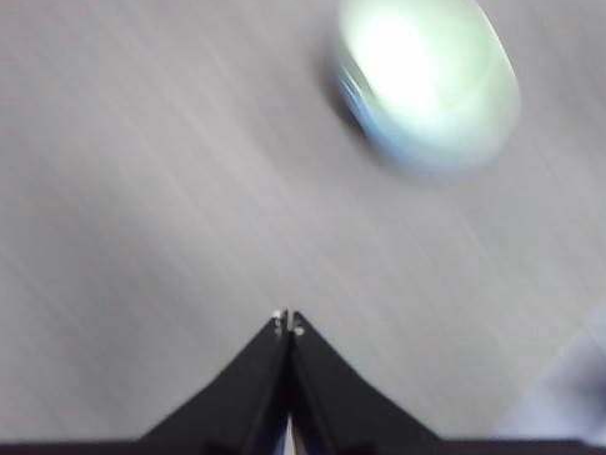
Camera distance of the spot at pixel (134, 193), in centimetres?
53.0 cm, roughly.
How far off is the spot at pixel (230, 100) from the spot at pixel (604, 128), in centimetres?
About 39.7 cm.
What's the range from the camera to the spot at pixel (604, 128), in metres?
Looks like 0.612 m.
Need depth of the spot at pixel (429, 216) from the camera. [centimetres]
I'd say 53.9 cm.
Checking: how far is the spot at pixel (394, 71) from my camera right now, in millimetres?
Roughly 612 mm from the viewpoint.
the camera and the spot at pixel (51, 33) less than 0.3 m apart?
no
